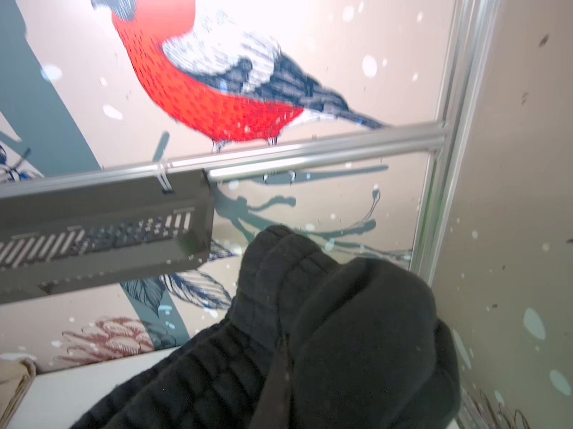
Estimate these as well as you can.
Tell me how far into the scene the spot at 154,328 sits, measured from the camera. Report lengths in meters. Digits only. 0.593
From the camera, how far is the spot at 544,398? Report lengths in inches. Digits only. 11.6
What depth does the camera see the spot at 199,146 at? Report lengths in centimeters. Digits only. 40.2
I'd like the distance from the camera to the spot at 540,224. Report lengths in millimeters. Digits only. 269
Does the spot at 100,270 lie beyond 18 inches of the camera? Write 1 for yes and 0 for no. 0
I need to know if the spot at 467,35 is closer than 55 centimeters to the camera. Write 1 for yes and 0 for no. 1
